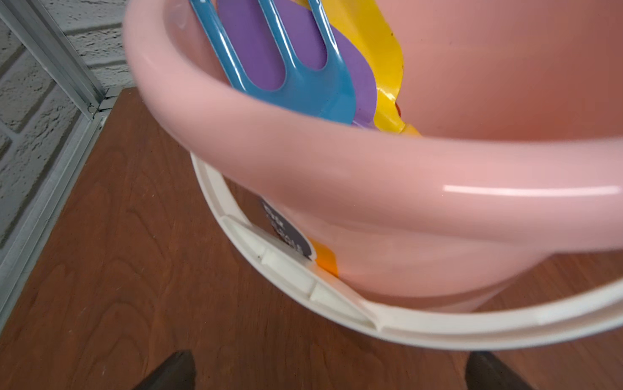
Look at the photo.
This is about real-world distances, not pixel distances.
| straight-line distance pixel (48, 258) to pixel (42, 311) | 5.3 centimetres |
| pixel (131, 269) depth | 26.1 centimetres |
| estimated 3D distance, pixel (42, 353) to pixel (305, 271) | 25.2 centimetres |
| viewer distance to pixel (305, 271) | 11.0 centimetres |
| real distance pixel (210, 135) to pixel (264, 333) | 17.7 centimetres |
